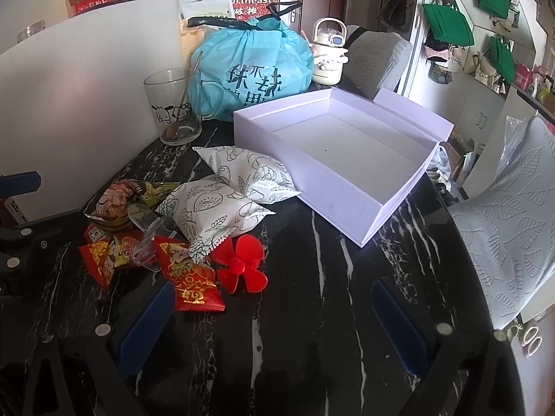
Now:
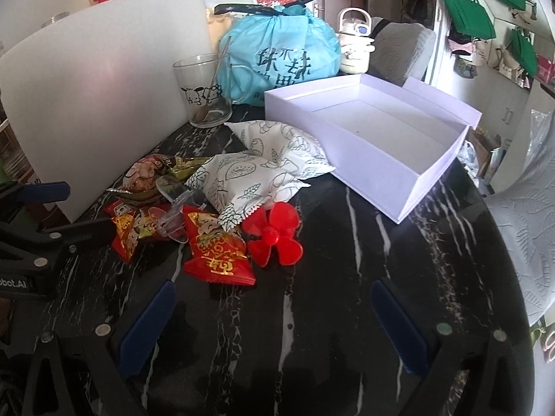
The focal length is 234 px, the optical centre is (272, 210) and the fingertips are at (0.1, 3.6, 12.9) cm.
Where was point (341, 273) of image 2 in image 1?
[305, 298]
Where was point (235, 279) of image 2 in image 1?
[206, 307]
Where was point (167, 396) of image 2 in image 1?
[153, 409]
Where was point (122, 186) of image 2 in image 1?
[95, 212]
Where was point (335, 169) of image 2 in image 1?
[301, 193]
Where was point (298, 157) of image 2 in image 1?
[263, 186]
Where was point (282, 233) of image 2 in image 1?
[248, 264]
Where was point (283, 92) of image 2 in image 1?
[252, 111]
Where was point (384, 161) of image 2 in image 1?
[347, 190]
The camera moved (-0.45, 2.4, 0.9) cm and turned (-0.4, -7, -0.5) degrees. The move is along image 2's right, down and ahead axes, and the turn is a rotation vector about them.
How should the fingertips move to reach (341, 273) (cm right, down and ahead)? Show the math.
Same point in image 1: (305, 298)
Lens distortion: small
Without the rotation = (305, 298) rotated by (0.4, 7, 0.5) degrees = (334, 299)
Shift in y = 299 - 273 = 26 px
Pixels from centre = 299 - 210 = 89 px
Depth = (focal length × move down - pixels from centre × move ahead) / shift = (234 × 2.4 - 89 × 0.9) / 26 = (561.6 - 80.1) / 26 = 481.5 / 26 = 18.5 cm
Right of the camera ≈ 5.8 cm
Down from the camera ≈ 5.3 cm
Offset = (right, down, depth) - fingertips = (5.8, 5.3, 18.5) - (0.1, 3.6, 12.9) = (5.7, 1.7, 5.6) cm
Between the fingers? no
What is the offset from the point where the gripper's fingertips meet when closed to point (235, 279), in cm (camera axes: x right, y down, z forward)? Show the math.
Same point in image 1: (206, 307)
Lens distortion: too large to triangulate
Estimated depth ≈ 16.3 cm
Right of the camera ≈ -2.7 cm
Down from the camera ≈ 5.0 cm
Offset = (right, down, depth) - fingertips = (-2.7, 5.0, 16.3) - (0.1, 3.6, 12.9) = (-2.8, 1.4, 3.4) cm
Between the fingers? no
